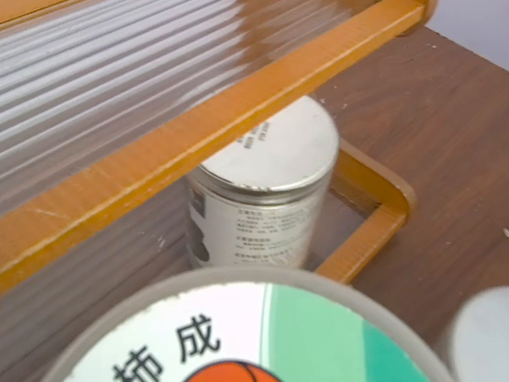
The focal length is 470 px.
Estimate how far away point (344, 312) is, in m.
0.094
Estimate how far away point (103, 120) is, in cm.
18.7
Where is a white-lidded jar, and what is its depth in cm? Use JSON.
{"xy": [262, 183], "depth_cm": 22.5}
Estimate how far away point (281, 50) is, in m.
0.228
